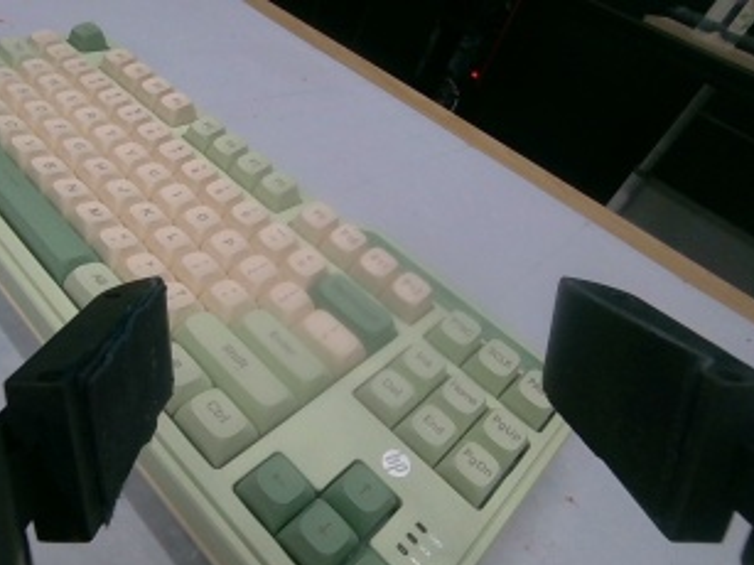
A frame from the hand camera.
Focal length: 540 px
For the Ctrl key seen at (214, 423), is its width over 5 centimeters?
No
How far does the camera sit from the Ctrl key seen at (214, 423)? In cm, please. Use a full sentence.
In this image, the depth of the Ctrl key seen at (214, 423) is roughly 16.7 centimeters.
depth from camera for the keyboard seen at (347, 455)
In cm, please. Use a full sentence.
The depth of the keyboard seen at (347, 455) is 17.7 centimeters.
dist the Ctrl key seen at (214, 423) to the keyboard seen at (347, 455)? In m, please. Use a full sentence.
The keyboard seen at (347, 455) lies at a distance from the Ctrl key seen at (214, 423) of about 0.045 meters.
